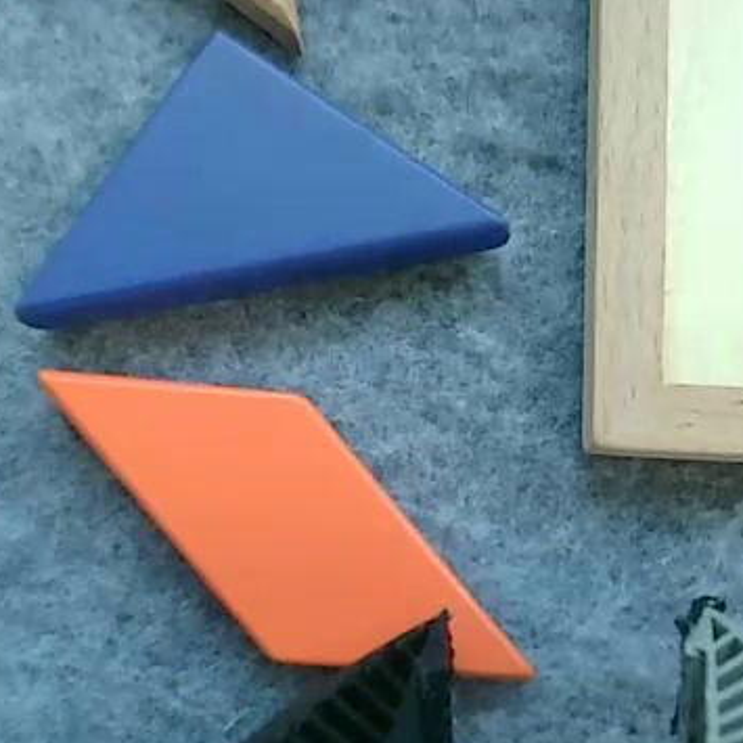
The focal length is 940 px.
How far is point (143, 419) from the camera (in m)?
0.12
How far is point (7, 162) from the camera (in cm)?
13.0
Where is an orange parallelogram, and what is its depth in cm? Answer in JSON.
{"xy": [279, 509], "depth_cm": 12.2}
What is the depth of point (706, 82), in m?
0.14
